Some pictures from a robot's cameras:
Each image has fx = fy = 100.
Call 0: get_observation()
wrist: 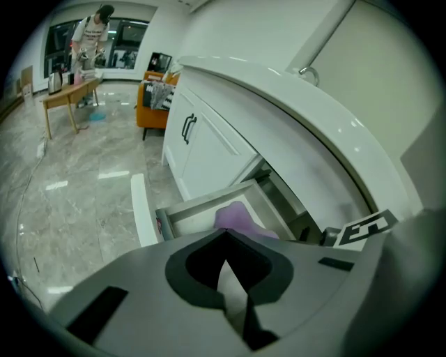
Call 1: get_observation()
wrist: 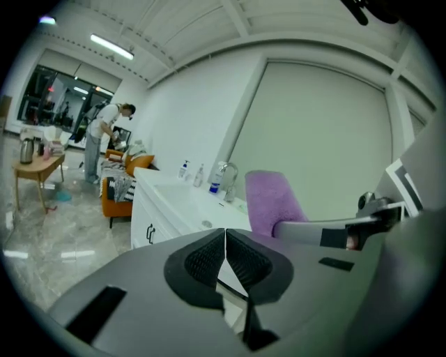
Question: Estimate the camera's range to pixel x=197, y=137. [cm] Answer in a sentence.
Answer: It's roughly 102.2 cm from the lens.

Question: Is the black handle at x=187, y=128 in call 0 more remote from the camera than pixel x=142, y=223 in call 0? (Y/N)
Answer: Y

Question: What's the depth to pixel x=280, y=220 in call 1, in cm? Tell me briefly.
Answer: Looks like 10.5 cm.

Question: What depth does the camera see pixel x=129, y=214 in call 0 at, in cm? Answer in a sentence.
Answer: The depth is 49.6 cm.

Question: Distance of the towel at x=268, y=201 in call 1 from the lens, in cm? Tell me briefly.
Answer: Approximately 12.0 cm.

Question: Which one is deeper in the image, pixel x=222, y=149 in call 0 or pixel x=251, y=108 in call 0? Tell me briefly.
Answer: Looks like pixel x=222, y=149 in call 0.

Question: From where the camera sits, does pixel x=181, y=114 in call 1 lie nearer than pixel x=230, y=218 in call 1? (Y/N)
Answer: N

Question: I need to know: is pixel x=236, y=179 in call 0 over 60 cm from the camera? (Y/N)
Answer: N

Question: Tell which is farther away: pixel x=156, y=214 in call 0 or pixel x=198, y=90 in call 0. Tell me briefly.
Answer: Probably pixel x=198, y=90 in call 0.

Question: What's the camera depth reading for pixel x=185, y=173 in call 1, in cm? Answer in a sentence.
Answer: The depth is 81.5 cm.

